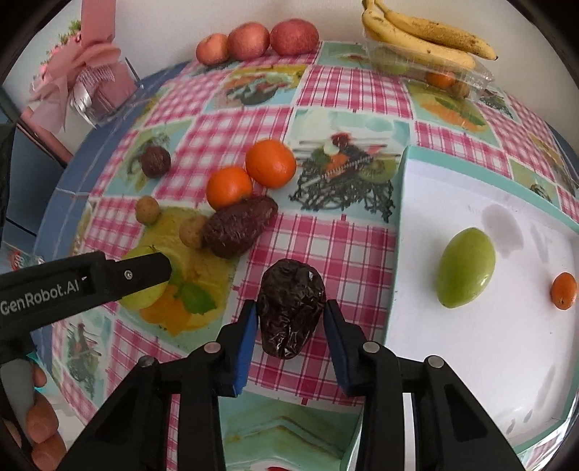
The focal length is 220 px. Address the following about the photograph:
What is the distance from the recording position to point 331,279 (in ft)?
0.468

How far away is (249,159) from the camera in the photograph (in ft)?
0.492

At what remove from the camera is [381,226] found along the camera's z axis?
0.485ft

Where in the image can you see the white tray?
(481, 347)

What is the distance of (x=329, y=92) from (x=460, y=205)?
178 millimetres

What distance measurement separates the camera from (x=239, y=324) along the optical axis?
0.088 m

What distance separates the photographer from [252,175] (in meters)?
0.152

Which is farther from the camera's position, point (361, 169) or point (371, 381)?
point (361, 169)

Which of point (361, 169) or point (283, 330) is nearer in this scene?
point (283, 330)

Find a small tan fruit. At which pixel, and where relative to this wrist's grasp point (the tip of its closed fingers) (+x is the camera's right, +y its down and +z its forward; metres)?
[191, 232], offset (-0.071, -0.049, 0.020)

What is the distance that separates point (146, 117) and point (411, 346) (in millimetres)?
444

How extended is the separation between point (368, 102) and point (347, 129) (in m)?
0.052

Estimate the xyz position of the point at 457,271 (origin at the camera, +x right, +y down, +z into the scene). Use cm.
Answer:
(9.7, 1.3, 10.0)

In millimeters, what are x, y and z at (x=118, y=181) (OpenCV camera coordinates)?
(-227, -90, 221)

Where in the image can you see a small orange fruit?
[563, 291]

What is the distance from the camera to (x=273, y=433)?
11.2cm

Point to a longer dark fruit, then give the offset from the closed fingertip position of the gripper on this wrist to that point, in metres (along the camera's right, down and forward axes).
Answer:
(238, 226), offset (-0.032, -0.051, 0.007)

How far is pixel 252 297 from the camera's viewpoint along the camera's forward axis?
147 millimetres

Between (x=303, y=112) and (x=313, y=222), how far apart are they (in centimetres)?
12.3

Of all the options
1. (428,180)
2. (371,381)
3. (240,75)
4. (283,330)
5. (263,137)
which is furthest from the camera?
(240,75)

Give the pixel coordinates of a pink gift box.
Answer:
(90, 83)

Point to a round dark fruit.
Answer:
(156,161)

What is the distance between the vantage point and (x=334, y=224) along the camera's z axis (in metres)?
0.154
